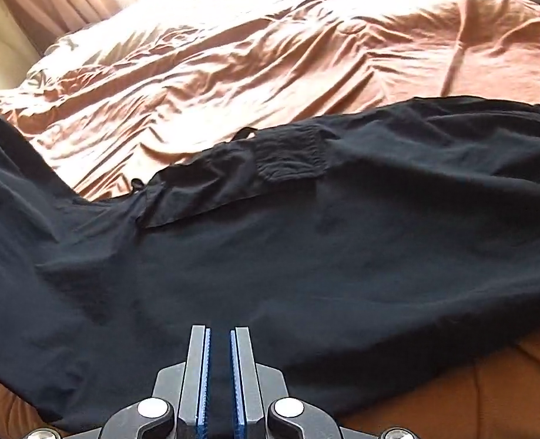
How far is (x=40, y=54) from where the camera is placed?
139.6cm

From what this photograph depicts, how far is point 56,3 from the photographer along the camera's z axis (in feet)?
3.851

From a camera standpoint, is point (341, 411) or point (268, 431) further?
point (341, 411)

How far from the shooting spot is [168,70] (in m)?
0.753

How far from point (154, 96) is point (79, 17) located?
40.16 inches

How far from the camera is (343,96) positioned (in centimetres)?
47.3

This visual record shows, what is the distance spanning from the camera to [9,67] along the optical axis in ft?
4.134

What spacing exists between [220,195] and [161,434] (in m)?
0.219

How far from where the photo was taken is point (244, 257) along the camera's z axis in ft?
0.783

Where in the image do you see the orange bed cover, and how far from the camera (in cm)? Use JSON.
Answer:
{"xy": [280, 44], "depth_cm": 62.6}

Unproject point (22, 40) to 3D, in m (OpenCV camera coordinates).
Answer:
(-1.115, -0.874, 1.300)

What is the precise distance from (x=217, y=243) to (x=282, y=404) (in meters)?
0.182

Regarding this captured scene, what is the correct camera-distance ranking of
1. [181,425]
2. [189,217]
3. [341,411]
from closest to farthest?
[181,425], [341,411], [189,217]

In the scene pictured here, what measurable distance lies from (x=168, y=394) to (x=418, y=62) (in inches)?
20.95

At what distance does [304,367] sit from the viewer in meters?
0.172

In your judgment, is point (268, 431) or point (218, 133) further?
point (218, 133)

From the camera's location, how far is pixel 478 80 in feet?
1.338

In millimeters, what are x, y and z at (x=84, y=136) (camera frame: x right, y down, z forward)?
(-376, -180, 687)
